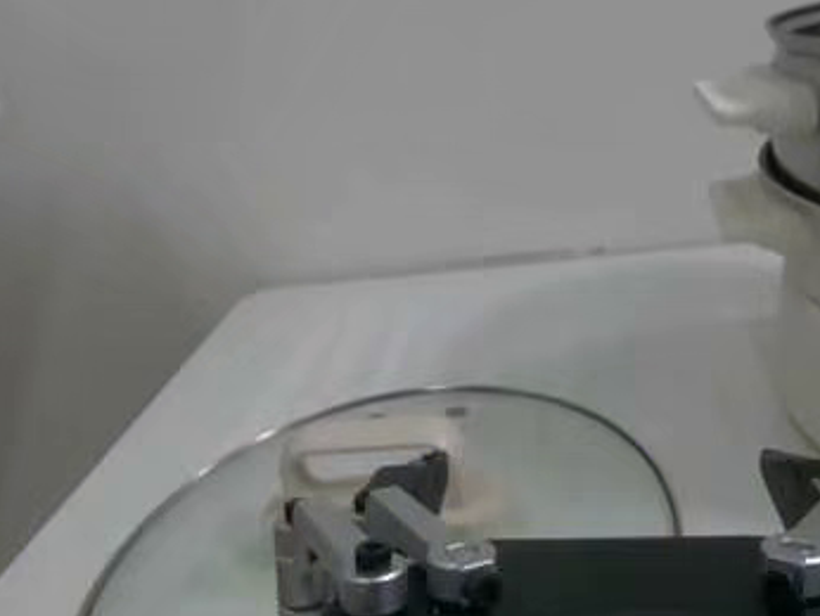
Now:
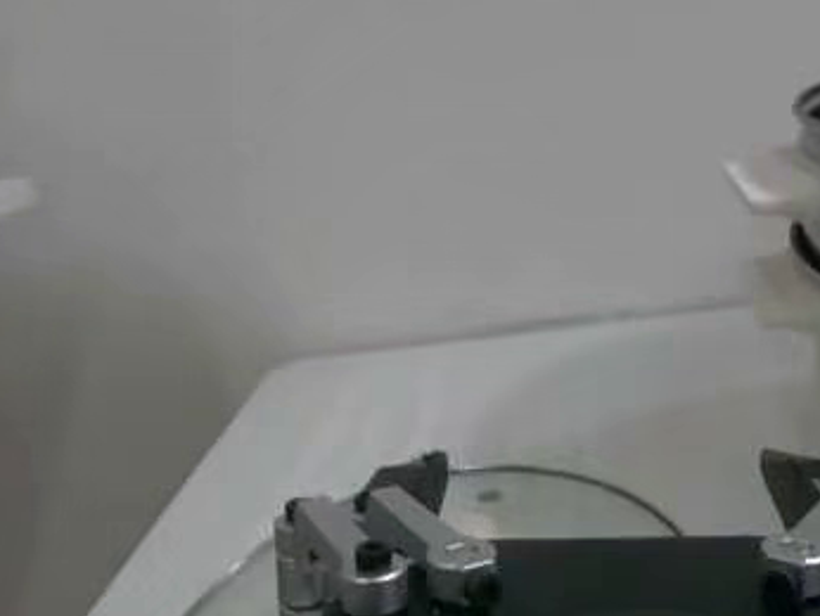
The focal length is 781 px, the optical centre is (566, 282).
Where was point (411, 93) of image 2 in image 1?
[387, 15]
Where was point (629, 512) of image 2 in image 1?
[594, 430]
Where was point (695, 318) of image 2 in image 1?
[669, 254]
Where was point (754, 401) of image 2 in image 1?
[723, 331]
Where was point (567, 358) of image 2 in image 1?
[540, 289]
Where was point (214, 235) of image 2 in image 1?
[185, 157]
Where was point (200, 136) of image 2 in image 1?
[170, 53]
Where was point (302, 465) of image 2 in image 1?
[270, 384]
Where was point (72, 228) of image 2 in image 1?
[38, 145]
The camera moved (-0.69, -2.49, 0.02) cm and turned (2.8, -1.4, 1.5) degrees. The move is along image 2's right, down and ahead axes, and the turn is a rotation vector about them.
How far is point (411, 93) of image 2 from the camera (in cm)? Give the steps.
In image 1: (387, 15)
Lens distortion: small
With the camera's turn undone = (387, 15) rotated by (-2.8, 1.4, -1.5) degrees = (403, 63)
Parallax in y = 63 - 93 = -30 px
Pixels from centre = 63 - 282 = -219 px
Depth = (focal length * move down - pixels from centre * move ahead) / parallax = (781 * (-2.49) - (-219) * 0.02) / (-30) = (-1944.69 - (-4.38)) / (-30) = -1940.31 / (-30) = 64.7 cm
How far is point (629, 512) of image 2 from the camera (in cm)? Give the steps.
In image 1: (594, 430)
Lens distortion: small
With the camera's turn undone = (594, 430) rotated by (-2.8, 1.4, -1.5) degrees = (618, 469)
Parallax in y = 469 - 512 = -43 px
Pixels from centre = 469 - 282 = 187 px
Depth = (focal length * move down - pixels from centre * move ahead) / parallax = (781 * (-2.49) - 187 * 0.02) / (-43) = (-1944.69 - 3.74) / (-43) = -1948.43 / (-43) = 45.3 cm
